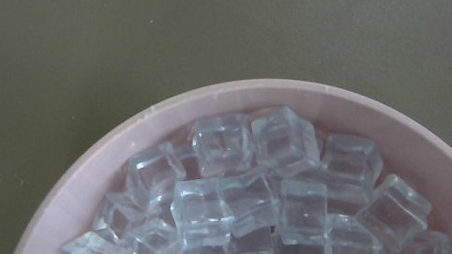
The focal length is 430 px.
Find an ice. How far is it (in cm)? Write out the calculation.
Location: (396, 214)
Edge pixels: (373, 194), (416, 233)
Span in the image = √((416 − 373)² + (233 − 194)²) = 58 px
Physical span ≈ 2.4 cm
Depth = focal length × physical span / span in the image = 430 × 2.4 / 58 = 17.8 cm
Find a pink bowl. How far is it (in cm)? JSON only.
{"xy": [414, 154], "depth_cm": 17.6}
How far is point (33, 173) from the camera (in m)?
0.26
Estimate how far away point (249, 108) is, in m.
0.19
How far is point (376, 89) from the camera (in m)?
0.27
